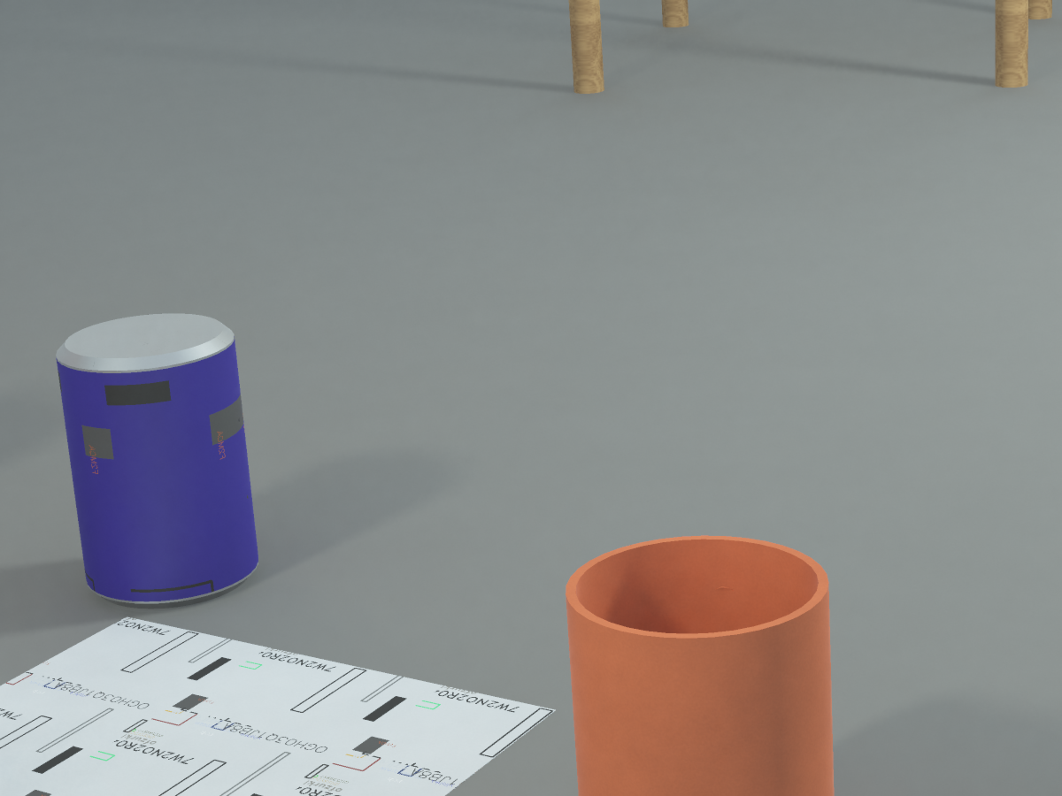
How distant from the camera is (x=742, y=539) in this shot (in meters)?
0.689

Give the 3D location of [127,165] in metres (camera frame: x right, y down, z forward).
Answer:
(-0.334, -0.193, 1.845)

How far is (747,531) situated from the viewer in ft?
3.192

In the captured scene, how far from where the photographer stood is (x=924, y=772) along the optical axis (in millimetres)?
753

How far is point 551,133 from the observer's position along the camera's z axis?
6.099 feet

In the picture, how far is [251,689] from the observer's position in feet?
2.789

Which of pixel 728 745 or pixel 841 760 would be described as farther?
pixel 841 760

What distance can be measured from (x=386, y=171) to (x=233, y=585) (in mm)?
857

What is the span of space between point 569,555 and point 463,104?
1110 mm

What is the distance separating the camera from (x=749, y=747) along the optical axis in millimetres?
633

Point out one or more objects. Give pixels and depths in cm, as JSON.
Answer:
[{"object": "mug", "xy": [701, 685], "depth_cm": 62.5}]

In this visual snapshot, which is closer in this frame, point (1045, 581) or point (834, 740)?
point (834, 740)

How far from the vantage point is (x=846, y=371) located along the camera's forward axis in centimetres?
118.5

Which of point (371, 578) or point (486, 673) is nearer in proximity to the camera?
point (486, 673)

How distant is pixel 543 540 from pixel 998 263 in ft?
1.668

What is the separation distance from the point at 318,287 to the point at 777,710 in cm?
83.2

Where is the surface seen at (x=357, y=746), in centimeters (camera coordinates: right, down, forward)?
(-6.2, 12.5, 79.8)

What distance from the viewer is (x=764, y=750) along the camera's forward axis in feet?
2.082
